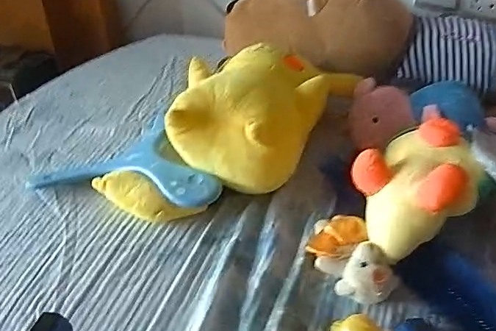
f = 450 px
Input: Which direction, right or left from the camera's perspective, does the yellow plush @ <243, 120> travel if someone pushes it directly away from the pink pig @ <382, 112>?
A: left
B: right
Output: A
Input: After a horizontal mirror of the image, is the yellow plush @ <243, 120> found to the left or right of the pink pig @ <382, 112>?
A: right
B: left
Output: A
